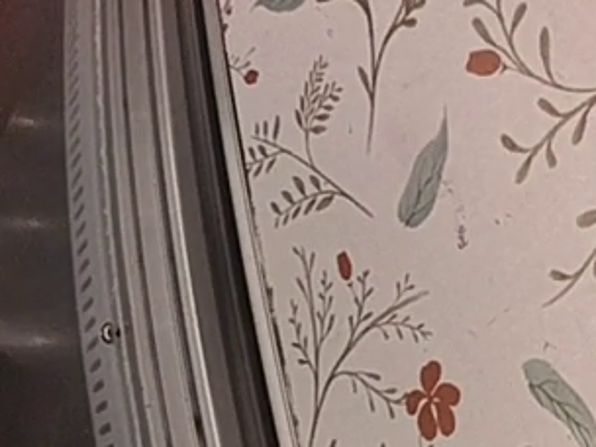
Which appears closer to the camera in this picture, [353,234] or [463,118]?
[463,118]

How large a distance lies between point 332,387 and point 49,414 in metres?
0.282

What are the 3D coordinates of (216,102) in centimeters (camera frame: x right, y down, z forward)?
(-3.3, -4.8, 26.6)

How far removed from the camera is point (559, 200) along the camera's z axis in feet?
0.455

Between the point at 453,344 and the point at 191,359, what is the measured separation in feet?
0.427

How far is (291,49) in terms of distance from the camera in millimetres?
223

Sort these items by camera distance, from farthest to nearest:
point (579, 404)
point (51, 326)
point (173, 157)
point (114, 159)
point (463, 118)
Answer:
point (51, 326)
point (114, 159)
point (173, 157)
point (463, 118)
point (579, 404)

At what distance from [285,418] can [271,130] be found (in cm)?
9.6

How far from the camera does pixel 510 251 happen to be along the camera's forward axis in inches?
5.83

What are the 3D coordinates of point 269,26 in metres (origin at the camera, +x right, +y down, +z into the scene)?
(-0.011, -0.071, 0.236)

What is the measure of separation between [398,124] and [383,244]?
0.033m

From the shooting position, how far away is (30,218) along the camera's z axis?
1.520 ft

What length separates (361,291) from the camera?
0.186 metres

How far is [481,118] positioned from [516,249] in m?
0.034

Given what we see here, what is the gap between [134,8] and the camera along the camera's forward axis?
0.343 m

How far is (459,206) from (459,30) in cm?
4.7

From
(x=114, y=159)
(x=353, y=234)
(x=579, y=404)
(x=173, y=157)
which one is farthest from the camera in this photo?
(x=114, y=159)

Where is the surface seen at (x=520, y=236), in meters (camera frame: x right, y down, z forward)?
(0.050, 0.002, 0.146)

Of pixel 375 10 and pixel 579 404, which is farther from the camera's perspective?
pixel 375 10

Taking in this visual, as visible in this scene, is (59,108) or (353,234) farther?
(59,108)

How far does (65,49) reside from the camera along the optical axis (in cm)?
42.8

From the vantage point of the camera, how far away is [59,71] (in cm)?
43.4

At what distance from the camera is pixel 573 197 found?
0.447ft
